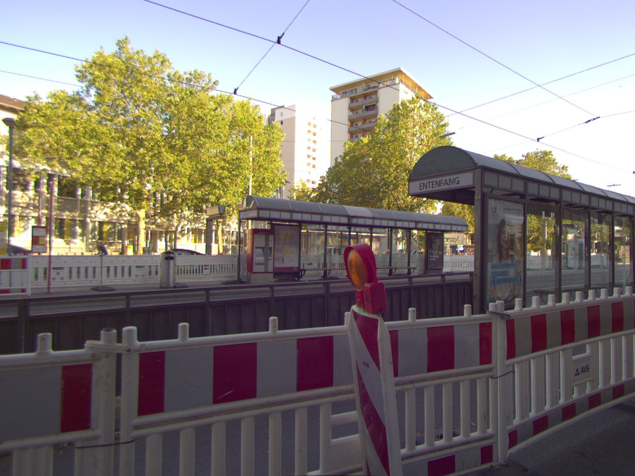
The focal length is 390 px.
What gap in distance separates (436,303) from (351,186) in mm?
55364

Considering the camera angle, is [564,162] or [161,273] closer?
[161,273]

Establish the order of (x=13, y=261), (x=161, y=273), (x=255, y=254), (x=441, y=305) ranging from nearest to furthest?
(x=441, y=305), (x=13, y=261), (x=161, y=273), (x=255, y=254)

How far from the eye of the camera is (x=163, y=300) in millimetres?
10536

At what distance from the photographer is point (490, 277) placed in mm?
6452

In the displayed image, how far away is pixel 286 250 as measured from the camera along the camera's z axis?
15.8m

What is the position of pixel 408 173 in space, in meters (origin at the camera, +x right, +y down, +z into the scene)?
(1.76, -1.19, 7.49)

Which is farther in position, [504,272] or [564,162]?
[564,162]

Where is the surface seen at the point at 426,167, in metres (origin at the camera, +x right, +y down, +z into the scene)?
(2.02, -1.26, 7.17)

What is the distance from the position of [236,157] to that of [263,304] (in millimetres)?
24884

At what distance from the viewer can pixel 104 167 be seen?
33.1 metres

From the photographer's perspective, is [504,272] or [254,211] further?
[254,211]

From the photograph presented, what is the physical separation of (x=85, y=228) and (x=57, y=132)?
1367 centimetres

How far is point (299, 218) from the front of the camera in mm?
16166

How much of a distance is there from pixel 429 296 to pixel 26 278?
37.6ft

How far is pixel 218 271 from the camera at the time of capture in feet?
47.8

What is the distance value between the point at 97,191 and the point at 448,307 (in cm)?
3344

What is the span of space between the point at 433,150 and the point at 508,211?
1658 mm

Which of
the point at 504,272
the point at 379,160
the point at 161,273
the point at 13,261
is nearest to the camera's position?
the point at 504,272

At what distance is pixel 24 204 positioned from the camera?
3396 cm

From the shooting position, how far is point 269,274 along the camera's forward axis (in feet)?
48.6

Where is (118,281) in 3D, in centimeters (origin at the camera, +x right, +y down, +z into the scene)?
(-631, 132, 1276)

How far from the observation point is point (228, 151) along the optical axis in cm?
3374
